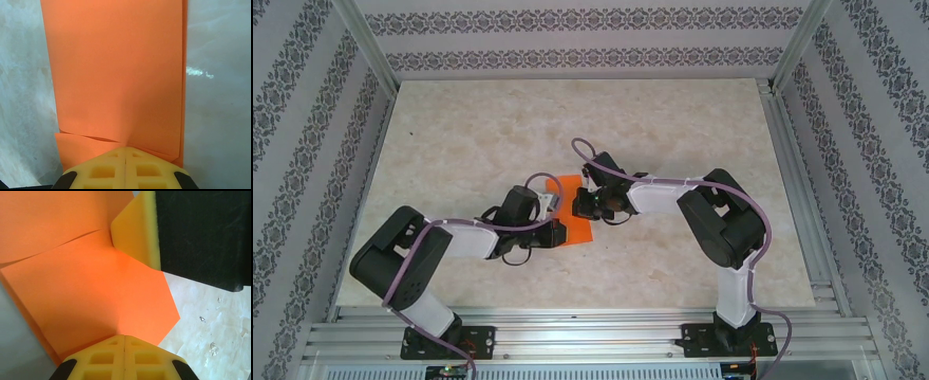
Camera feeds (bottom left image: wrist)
**Question:** Gripper needs to go left or right to reach the orange paper located at x=90, y=293?
**Answer:** From the hand's current position, the orange paper located at x=90, y=293 is to the left.

**Question:** Along the approach direction, how far must the gripper still advance to reach the orange paper located at x=90, y=293?
**Answer:** In the pointing direction, the distance still to close between the jaws and the orange paper located at x=90, y=293 is 0.3 inches.

